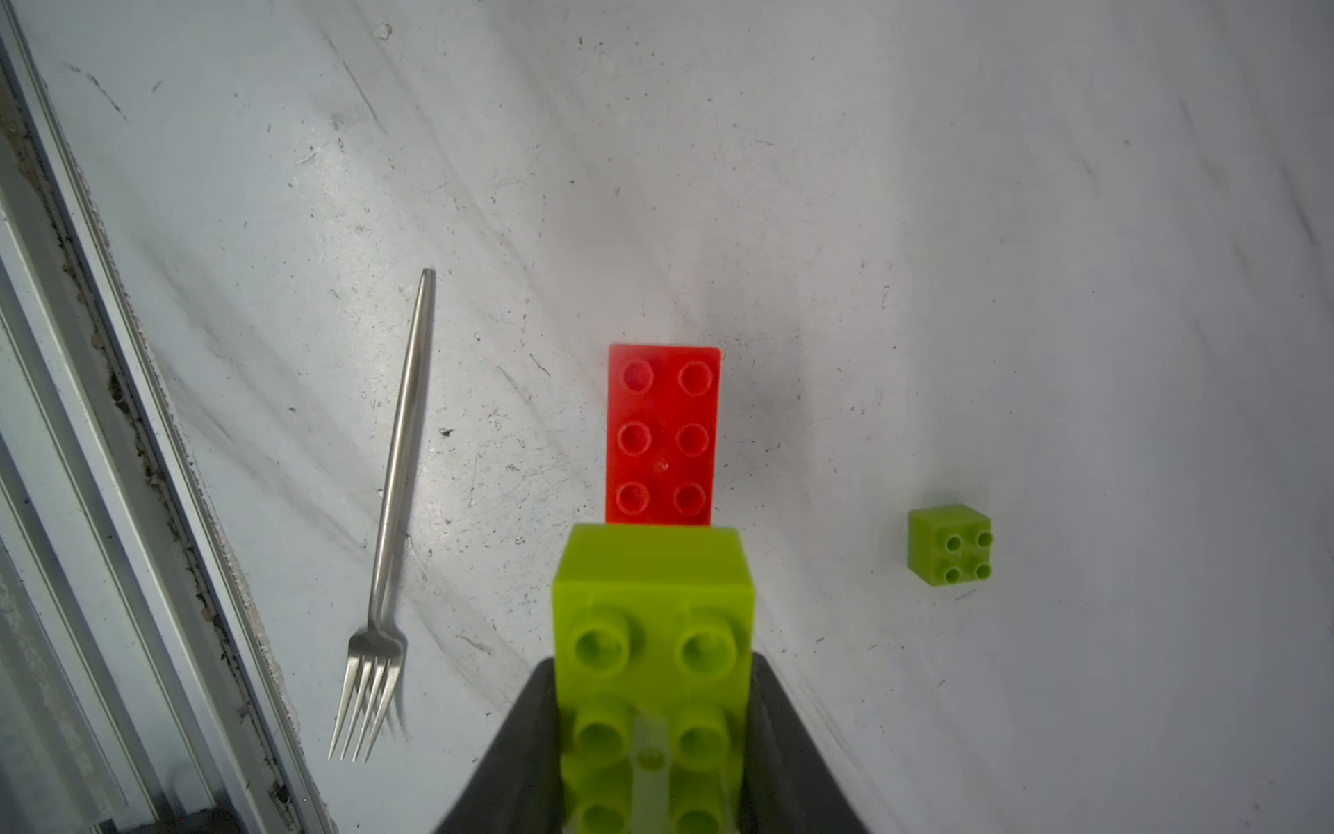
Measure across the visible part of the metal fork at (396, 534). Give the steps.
True size ≈ 21.5 cm
Edges: (357, 761), (432, 333)
Size in pixels = √((432 − 357)² + (761 − 333)²) = 435 px
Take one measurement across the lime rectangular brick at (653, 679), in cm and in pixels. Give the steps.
True size ≈ 3.3 cm
Edges: (556, 679), (750, 679)
Size in pixels = 750 − 556 = 194 px
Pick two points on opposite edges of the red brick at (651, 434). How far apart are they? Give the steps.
True size ≈ 3.1 cm
Edges: (607, 433), (716, 437)
Size in pixels = √((716 − 607)² + (437 − 433)²) = 109 px
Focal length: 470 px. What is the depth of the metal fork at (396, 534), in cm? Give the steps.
Distance = focal length × true size / size in pixels = 470 × 21.5 / 435 = 23.2 cm
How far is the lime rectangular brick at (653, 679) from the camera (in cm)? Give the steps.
Distance = focal length × true size / size in pixels = 470 × 3.3 / 194 = 8.0 cm
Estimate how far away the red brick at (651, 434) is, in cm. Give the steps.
Distance = focal length × true size / size in pixels = 470 × 3.1 / 109 = 13.4 cm
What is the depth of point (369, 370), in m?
0.215
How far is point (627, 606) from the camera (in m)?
0.078
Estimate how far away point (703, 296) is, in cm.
22.3
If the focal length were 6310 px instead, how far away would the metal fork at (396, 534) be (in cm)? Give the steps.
Distance = focal length × true size / size in pixels = 6310 × 21.5 / 435 = 311.9 cm
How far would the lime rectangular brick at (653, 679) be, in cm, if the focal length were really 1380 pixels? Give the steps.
Distance = focal length × true size / size in pixels = 1380 × 3.3 / 194 = 23.5 cm
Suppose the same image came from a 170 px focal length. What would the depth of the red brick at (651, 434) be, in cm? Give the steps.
Distance = focal length × true size / size in pixels = 170 × 3.1 / 109 = 4.8 cm
